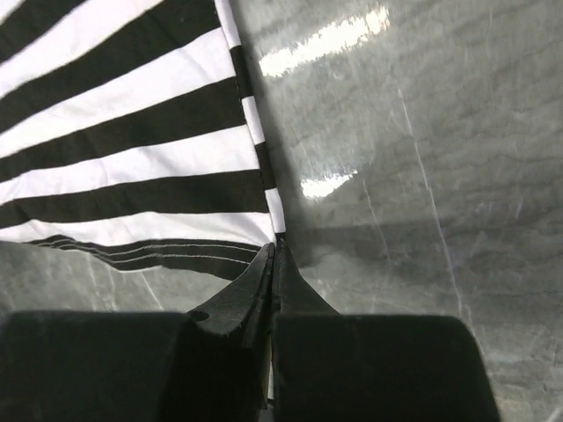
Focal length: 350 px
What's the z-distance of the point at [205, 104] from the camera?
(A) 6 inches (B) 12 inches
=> A
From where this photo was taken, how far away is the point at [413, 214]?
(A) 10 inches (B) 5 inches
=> B
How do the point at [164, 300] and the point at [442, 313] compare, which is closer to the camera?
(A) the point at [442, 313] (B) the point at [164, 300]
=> A
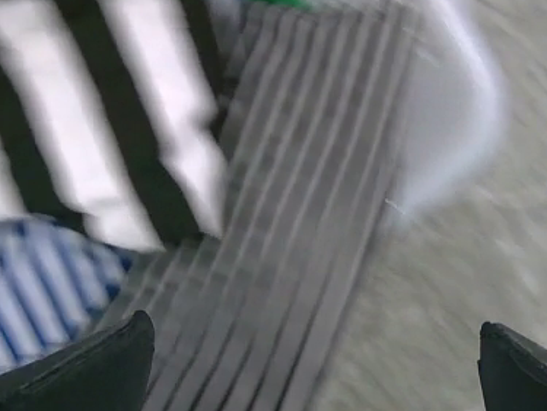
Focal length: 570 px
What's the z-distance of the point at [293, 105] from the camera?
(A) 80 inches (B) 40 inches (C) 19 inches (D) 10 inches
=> D
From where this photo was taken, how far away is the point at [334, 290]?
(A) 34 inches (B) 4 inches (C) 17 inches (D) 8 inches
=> D
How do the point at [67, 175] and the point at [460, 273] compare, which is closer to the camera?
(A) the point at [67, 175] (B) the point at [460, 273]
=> A
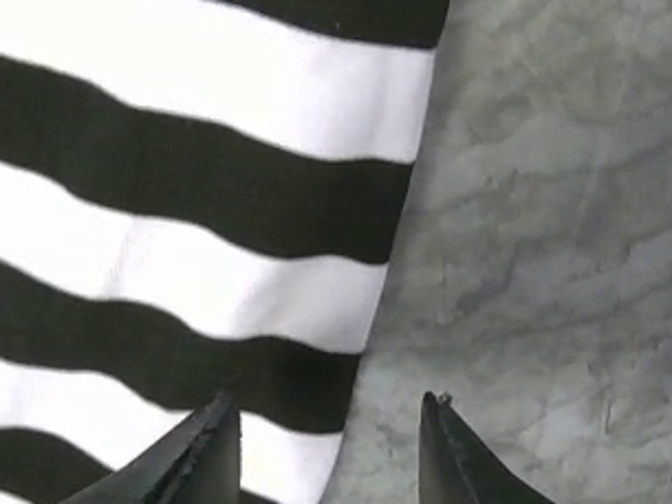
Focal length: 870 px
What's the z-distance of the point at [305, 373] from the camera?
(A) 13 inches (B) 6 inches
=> B
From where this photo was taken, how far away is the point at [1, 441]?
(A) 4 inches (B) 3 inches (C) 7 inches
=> C
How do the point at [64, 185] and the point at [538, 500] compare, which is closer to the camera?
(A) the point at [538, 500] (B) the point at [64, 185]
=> A
